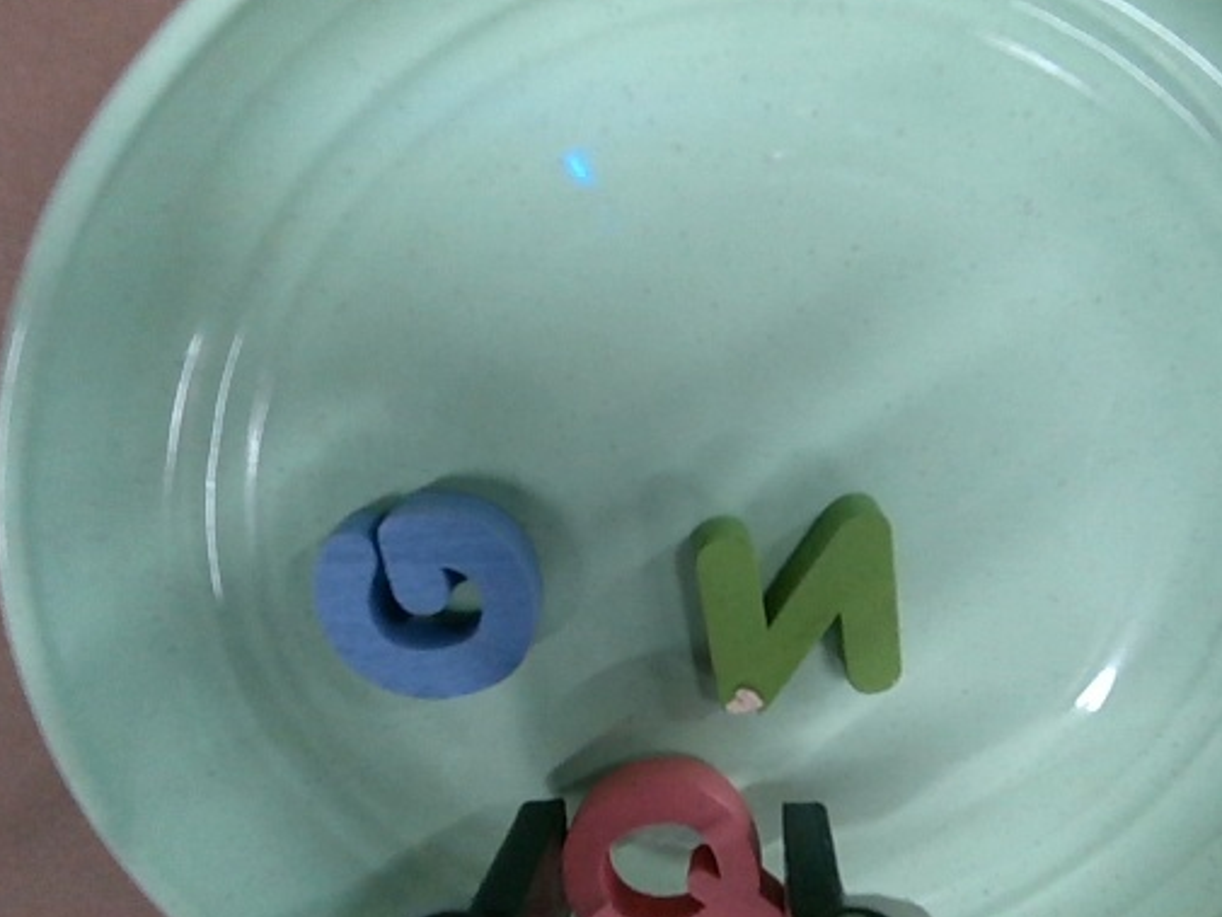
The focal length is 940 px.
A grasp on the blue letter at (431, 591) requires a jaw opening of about 0.03 meters.
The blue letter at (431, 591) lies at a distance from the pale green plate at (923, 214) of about 0.09 meters.
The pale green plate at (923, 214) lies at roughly 0.13 meters from the camera.
